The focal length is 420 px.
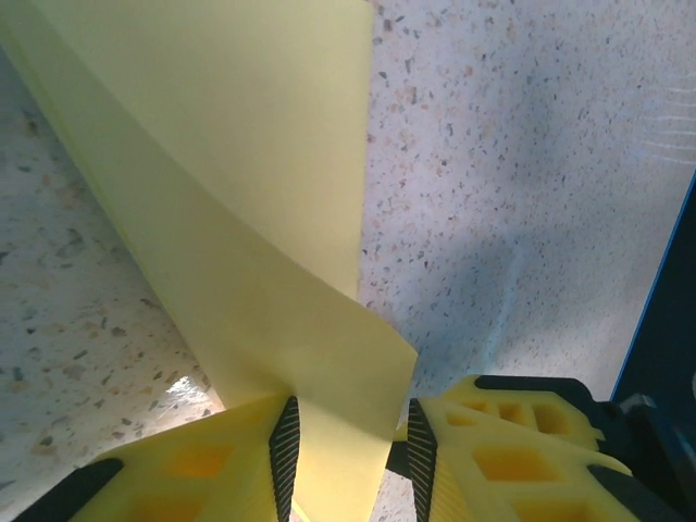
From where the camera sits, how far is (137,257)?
0.081m

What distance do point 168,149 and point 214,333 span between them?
0.041 meters

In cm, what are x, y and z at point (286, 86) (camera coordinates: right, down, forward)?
(-1.3, -3.8, 9.2)

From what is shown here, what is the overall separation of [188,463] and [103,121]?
59 millimetres

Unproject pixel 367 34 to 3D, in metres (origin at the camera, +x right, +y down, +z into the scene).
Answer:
(0.005, -0.055, 0.103)

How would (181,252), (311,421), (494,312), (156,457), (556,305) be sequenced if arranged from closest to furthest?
(156,457) < (181,252) < (311,421) < (494,312) < (556,305)

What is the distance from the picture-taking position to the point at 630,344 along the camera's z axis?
53.5 centimetres

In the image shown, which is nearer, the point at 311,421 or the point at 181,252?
the point at 181,252

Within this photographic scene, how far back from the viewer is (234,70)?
0.273 ft

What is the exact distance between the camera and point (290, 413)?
0.088 metres

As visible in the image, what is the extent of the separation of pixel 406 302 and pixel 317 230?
0.176ft

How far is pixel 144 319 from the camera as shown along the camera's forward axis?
8.5 cm

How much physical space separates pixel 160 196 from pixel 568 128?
0.634 ft

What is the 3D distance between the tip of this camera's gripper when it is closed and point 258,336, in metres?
0.029

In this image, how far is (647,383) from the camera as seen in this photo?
558mm

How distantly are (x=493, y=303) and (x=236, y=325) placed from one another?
14.0cm

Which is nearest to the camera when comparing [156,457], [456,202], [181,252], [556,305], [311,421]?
[156,457]

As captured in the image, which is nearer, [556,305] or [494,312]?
[494,312]

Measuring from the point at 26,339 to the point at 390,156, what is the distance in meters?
0.094

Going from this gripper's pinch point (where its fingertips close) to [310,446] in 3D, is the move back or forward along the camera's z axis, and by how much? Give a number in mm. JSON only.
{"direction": "forward", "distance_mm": 34}

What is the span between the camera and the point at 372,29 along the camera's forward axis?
10.4 cm

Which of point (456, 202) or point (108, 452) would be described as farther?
point (456, 202)

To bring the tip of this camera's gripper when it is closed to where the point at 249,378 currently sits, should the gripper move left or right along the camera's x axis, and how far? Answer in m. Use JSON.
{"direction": "left", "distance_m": 0.025}

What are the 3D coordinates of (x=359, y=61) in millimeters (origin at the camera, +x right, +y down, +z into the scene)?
(3, -49, 103)

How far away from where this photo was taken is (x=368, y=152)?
115mm

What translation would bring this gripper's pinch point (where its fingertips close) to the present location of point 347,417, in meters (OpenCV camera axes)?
(-0.001, 0.012, 0.032)

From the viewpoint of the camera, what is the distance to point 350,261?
0.403 ft
